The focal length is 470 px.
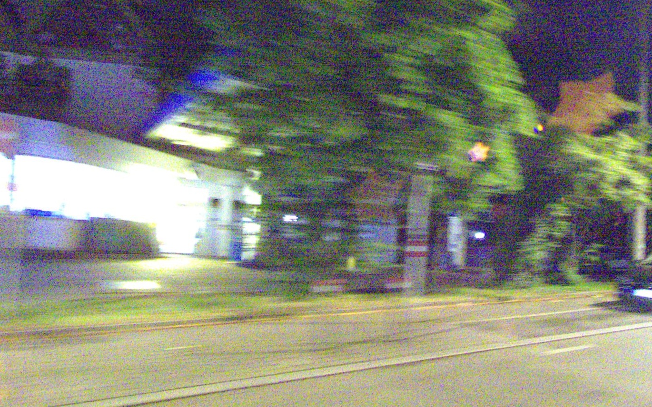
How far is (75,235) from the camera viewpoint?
52.0ft

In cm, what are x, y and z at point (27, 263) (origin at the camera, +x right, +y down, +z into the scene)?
(-820, 156, 1223)

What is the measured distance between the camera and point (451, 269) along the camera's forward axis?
2102 centimetres

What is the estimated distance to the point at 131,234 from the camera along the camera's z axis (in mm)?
17418

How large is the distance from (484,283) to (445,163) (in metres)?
6.28

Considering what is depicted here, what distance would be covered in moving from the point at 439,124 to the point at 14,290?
330 inches

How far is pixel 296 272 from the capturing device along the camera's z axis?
378 inches

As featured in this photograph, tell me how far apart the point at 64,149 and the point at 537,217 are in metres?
14.8

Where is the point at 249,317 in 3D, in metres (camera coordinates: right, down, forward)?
(-1.28, 1.82, 7.59)

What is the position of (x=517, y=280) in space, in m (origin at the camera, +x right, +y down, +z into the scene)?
(5.12, 2.01, 12.95)

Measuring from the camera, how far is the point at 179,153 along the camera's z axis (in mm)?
21118

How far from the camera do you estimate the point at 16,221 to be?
14671mm

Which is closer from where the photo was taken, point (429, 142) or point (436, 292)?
point (429, 142)

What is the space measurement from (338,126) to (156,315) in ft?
12.7

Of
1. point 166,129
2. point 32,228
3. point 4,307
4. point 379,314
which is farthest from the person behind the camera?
point 166,129

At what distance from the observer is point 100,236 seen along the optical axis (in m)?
16.1

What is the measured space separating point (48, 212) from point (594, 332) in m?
15.7

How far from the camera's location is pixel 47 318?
6.37m

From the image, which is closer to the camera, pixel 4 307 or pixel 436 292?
pixel 4 307

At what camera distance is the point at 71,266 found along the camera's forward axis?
12362 mm

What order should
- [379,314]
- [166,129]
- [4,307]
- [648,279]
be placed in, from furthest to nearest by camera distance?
[166,129], [648,279], [379,314], [4,307]

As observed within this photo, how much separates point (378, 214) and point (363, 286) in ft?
8.09

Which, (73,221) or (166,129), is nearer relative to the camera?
(73,221)
